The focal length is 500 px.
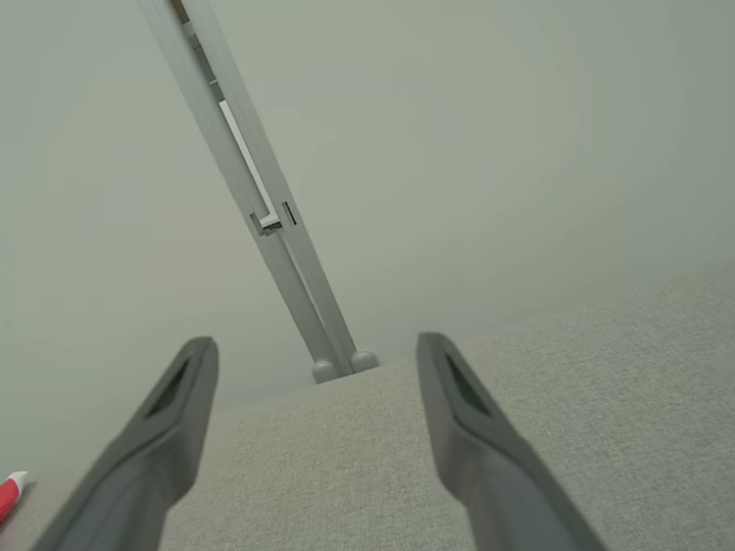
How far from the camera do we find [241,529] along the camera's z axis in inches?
13.28

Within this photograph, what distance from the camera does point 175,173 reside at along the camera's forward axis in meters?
0.71

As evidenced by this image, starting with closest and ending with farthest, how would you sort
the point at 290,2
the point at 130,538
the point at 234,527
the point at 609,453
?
1. the point at 130,538
2. the point at 609,453
3. the point at 234,527
4. the point at 290,2

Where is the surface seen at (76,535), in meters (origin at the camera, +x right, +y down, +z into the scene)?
(-0.037, 0.034, 0.059)

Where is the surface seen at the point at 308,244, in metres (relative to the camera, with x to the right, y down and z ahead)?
(-0.085, -0.044, 0.745)

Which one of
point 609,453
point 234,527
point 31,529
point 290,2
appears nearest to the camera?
point 609,453

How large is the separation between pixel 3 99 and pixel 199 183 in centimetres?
30.3

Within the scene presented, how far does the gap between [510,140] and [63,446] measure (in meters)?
0.94

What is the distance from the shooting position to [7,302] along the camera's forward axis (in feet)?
2.56

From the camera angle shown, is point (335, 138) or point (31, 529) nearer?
point (31, 529)

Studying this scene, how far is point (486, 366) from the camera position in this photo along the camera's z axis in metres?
0.43

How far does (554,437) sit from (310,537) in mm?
168

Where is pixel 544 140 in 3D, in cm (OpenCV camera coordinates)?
(22.5, -17.1, 69.2)

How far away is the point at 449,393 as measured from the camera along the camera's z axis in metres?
0.09

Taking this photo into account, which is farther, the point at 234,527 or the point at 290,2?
the point at 290,2

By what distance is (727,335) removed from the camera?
37.7 centimetres

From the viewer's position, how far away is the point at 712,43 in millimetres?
654

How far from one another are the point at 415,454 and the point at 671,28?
59.9 centimetres

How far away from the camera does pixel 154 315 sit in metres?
0.79

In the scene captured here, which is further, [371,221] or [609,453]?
[371,221]

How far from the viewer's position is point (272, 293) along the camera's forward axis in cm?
77.7

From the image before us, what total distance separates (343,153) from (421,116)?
10.9cm

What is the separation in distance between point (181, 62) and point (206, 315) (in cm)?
37.2
